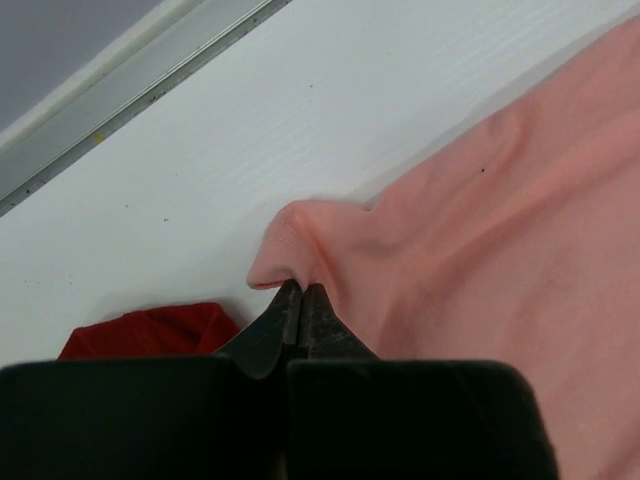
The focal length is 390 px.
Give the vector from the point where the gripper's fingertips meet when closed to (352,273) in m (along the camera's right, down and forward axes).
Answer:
(0.017, -0.006, 0.001)

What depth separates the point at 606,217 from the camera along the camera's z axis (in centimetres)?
13.8

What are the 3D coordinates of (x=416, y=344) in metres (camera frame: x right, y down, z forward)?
(0.036, 0.038, 0.150)

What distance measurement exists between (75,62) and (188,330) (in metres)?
0.15

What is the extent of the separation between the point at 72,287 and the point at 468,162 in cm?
19.6

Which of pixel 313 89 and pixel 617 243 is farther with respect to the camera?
pixel 313 89

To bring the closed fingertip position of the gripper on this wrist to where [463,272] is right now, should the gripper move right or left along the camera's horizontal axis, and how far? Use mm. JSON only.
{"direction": "right", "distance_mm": 58}

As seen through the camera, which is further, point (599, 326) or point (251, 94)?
point (251, 94)

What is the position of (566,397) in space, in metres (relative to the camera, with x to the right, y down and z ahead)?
(0.087, 0.054, 0.139)

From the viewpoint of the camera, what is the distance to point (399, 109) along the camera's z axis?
161 millimetres

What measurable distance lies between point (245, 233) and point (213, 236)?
1.6 centimetres

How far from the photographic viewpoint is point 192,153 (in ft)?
0.59

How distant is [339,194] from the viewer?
16.8 centimetres

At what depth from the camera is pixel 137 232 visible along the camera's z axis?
0.617 ft

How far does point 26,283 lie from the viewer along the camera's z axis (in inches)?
7.97

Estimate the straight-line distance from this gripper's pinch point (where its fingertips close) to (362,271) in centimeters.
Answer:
2.2

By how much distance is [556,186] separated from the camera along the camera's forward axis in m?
0.14

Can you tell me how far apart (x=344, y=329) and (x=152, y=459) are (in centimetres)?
7.0

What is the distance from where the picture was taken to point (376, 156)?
6.45 inches

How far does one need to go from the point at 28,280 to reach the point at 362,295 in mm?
177

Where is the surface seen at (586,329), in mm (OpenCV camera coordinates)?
(94, 30, 138)

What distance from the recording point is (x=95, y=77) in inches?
8.04

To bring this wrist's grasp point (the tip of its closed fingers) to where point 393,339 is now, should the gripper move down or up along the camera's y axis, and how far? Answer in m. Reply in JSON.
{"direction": "down", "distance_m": 0.020}

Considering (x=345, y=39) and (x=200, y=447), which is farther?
(x=345, y=39)

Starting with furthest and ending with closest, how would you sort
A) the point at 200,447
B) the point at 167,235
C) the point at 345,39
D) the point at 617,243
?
the point at 167,235, the point at 345,39, the point at 617,243, the point at 200,447

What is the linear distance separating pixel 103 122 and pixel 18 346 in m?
0.13

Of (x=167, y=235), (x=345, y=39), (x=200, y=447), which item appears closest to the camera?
(x=200, y=447)
